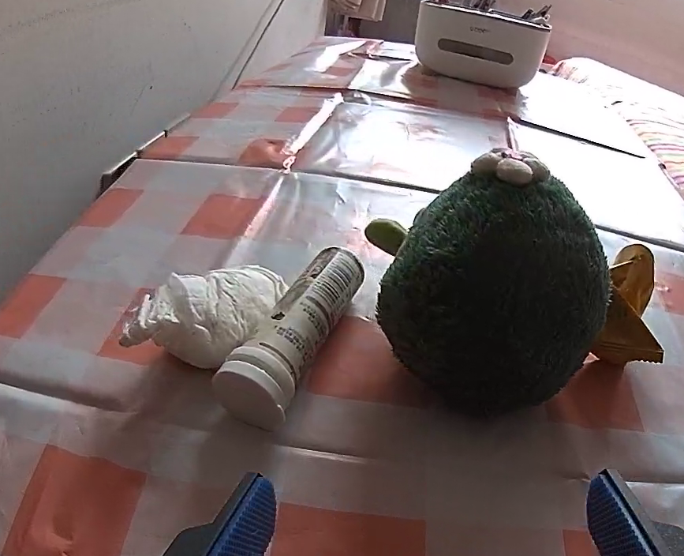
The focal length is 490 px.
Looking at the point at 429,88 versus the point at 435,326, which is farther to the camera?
the point at 429,88

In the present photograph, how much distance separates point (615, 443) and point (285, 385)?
0.16 m

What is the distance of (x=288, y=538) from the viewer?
15.8 cm

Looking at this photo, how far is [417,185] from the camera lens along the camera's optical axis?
15.19 inches

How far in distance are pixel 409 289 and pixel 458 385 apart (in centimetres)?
4.3

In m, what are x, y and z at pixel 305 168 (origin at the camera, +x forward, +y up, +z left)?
(0.396, 0.090, 0.032)

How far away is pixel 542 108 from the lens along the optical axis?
64.0cm

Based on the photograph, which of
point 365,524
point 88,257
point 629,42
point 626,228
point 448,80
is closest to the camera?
point 365,524

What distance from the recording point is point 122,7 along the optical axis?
1.788 feet

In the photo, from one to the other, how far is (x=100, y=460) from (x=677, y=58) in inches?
116.51

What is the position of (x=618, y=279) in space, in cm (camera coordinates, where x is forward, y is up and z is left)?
(22.5, 0.3, -14.3)

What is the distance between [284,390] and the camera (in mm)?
189

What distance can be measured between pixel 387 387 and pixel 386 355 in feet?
0.07

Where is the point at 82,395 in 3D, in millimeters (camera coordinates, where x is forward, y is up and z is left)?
(203, -49, 126)

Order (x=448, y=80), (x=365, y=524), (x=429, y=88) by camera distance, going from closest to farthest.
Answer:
1. (x=365, y=524)
2. (x=429, y=88)
3. (x=448, y=80)

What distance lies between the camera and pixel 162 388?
0.21 m

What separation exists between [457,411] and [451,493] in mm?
42

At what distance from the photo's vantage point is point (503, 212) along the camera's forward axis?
176mm

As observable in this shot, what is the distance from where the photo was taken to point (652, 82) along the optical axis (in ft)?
7.07

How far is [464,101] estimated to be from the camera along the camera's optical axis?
607mm

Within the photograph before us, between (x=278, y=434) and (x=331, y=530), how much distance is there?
0.158ft

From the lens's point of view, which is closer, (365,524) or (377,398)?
(365,524)

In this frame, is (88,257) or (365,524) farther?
(88,257)
